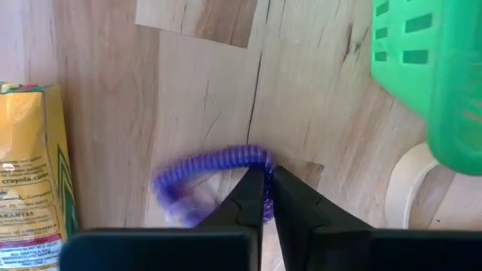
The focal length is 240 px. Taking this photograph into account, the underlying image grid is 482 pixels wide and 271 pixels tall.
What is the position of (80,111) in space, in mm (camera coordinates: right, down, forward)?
(-61, -10, 91)

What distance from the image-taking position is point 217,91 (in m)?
0.086

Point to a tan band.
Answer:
(403, 189)

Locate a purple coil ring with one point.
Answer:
[219,161]

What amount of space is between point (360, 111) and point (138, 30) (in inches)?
3.16

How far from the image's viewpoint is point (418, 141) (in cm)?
8.8

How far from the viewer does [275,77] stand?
83 mm

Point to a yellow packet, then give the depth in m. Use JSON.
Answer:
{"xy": [30, 165], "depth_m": 0.084}

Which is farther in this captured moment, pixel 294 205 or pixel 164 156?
pixel 164 156

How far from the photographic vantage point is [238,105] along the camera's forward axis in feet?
0.285

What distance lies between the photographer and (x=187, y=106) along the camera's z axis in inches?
3.46

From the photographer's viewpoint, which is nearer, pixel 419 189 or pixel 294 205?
pixel 294 205

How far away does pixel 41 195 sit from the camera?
0.288 ft

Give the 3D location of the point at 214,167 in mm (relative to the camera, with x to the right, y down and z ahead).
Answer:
(-11, 12, 95)

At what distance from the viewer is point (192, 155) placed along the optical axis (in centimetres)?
9.5

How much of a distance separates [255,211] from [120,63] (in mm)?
68

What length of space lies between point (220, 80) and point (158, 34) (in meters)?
0.025

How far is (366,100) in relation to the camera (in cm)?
8.4

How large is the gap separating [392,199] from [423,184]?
13mm
